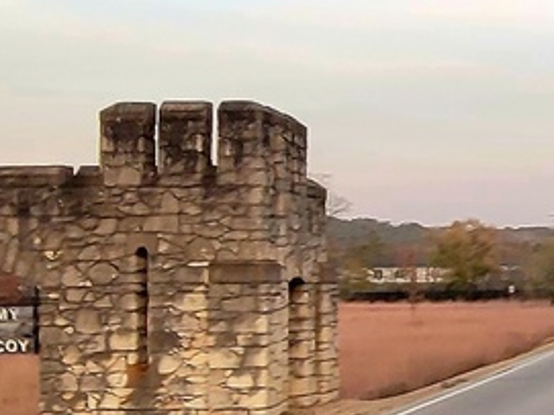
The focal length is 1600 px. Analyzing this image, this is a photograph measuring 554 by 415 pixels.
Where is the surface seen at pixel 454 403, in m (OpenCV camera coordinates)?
(2.64, 2.93, 23.99)

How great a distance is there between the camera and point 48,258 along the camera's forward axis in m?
21.0

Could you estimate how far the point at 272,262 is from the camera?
20.6m

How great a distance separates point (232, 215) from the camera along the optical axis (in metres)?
20.7

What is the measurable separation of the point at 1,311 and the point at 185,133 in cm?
317

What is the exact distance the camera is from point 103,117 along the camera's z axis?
21103mm

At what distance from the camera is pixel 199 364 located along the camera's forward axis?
68.2 feet

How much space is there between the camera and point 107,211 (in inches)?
823

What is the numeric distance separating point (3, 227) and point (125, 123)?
1.99 meters

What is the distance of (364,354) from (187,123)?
64.5 ft

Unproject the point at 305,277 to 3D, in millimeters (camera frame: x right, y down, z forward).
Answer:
(412, 968, 22729)

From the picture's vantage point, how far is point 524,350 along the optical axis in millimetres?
44511

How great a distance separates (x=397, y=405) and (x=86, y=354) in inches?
206

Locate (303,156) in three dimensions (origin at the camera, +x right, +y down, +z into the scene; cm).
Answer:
(38, -72, 2285)

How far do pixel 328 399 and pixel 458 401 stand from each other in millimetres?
1995

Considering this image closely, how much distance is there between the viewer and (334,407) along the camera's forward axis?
2382 centimetres

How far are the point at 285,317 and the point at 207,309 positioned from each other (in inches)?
56.4

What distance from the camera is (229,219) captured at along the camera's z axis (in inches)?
815
